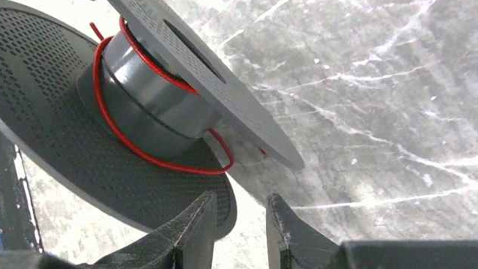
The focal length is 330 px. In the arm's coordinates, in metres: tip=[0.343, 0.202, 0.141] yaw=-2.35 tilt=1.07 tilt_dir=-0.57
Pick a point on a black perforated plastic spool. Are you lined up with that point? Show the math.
Black perforated plastic spool: pixel (22, 55)
Spot straight below the gripper: (303, 206)
Offset right in the image: about -0.118 m
Offset up in the image: about 0.079 m
Image right, in the arm's axes = (cos(yaw), sin(yaw)) = (cos(-2.35), sin(-2.35)) = (-0.703, -0.711)
Image up, in the arm's axes = (-sin(yaw), cos(yaw)) = (0.711, -0.703)
Move = offset right * image right + offset up * image up = -0.118 * (-0.703, -0.711) + 0.079 * (0.711, -0.703) = (0.139, 0.028) m
Goal = tip + move = (0.343, 0.202) + (0.139, 0.028) = (0.482, 0.230) m
Distance to move = sqrt(0.139^2 + 0.028^2) = 0.142 m
Lined up (within 0.02 m)? 0.142 >= 0.02, so no
